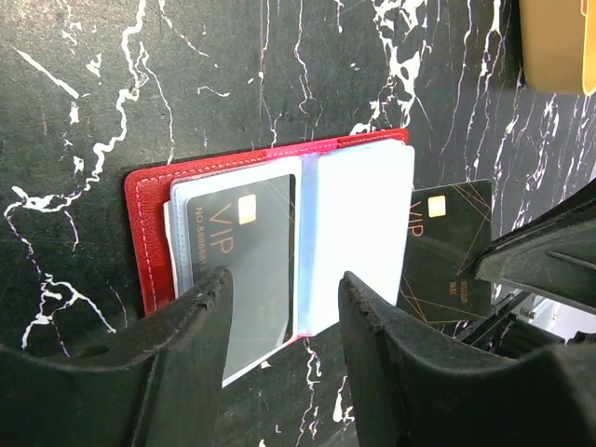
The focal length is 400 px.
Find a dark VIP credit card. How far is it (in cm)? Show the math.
Position in the image: (443, 295)
Endpoints: (405, 252), (481, 252)
Span in pixels = 481 - 405 = 76 px
Physical span: about 4.0 cm
Distance = focal length * physical span / span in pixels = 400 * 4.0 / 76 = 21.1 cm
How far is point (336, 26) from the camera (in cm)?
17.3
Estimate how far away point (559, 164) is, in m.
0.453
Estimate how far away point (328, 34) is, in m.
0.172
